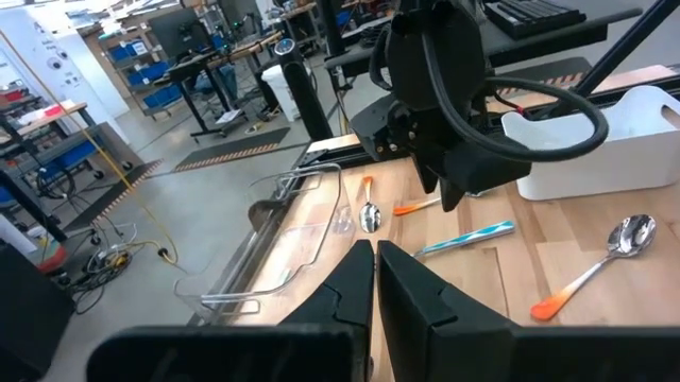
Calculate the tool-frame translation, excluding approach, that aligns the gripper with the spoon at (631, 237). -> Go 29.4 cm right and 11.0 cm down.
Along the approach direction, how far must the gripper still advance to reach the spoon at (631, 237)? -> 22.7 cm ahead.
